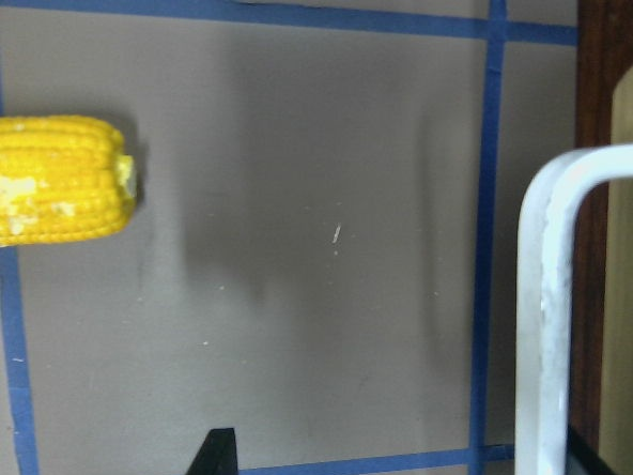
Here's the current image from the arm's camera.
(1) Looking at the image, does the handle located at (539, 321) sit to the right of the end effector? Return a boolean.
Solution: true
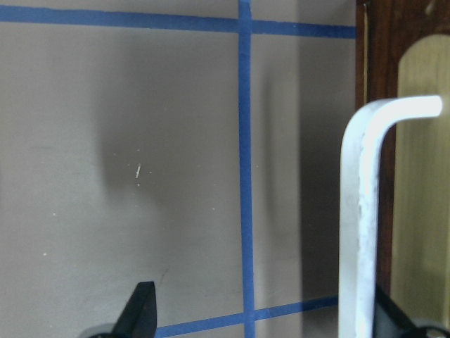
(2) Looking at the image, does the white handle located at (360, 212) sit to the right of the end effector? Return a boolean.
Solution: true
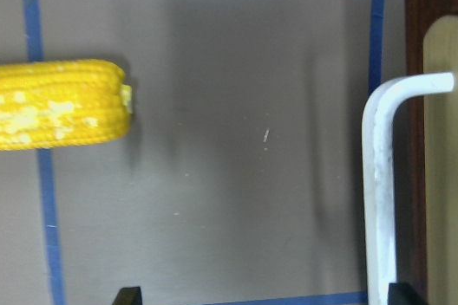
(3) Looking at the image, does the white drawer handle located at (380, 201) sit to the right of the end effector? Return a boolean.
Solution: true
